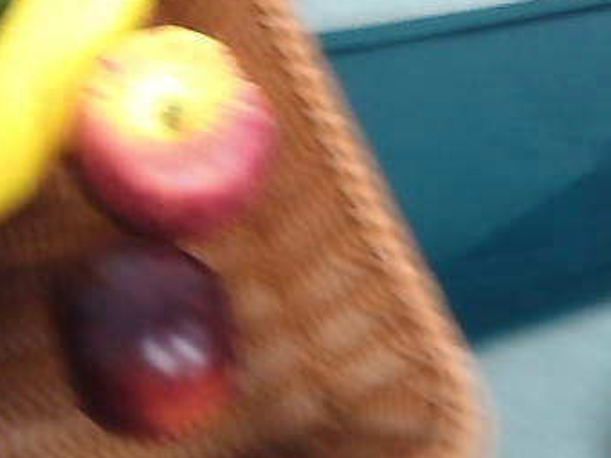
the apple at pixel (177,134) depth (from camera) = 0.272 m
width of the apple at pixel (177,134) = 0.067 m
